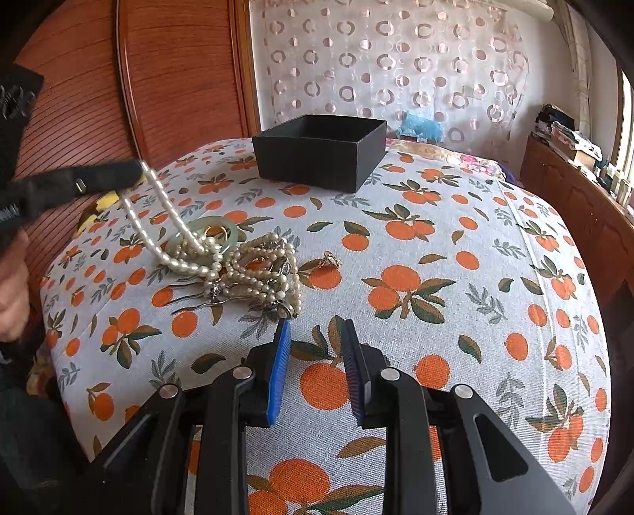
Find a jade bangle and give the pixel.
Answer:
[233, 233]

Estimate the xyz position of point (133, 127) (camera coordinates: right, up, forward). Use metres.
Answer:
(-0.689, 0.527, 0.613)

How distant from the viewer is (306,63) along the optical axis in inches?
61.44

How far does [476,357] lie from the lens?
114 millimetres

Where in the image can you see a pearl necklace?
[176,220]

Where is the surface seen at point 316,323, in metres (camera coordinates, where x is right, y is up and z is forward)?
(0.000, -0.033, 0.141)

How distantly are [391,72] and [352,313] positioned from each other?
211.3cm

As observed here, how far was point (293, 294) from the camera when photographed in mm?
146

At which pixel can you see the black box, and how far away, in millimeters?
(317,159), 232 millimeters

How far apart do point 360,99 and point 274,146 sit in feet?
6.430

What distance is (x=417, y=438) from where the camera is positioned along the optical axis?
4.8 cm

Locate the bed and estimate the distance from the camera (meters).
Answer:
(455, 245), 0.181 meters

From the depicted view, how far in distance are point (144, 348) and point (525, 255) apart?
1.063ft

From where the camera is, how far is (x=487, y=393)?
0.097 metres

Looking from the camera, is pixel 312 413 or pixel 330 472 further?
pixel 312 413

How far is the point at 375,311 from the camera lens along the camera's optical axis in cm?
14.4

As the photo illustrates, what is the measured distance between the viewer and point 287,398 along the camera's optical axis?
0.363 ft

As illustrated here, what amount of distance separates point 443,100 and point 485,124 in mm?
392

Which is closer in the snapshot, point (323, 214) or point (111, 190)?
point (111, 190)

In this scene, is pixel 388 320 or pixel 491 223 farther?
pixel 491 223

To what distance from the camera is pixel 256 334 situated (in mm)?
138
